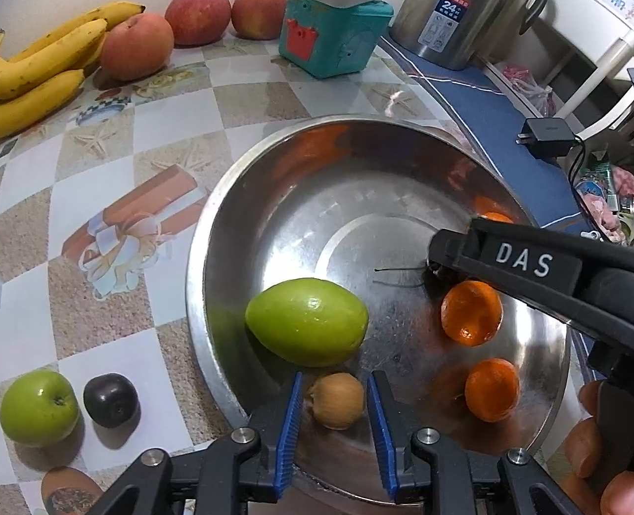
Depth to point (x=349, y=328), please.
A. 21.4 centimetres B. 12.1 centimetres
B
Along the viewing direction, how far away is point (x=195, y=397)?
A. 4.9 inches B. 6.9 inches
A
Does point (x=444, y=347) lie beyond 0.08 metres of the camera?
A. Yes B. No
A
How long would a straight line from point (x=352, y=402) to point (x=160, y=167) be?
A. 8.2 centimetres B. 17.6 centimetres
B
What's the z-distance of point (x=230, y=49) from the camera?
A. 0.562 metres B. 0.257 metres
B
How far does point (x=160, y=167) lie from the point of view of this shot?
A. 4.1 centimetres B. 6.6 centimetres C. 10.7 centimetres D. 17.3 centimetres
D
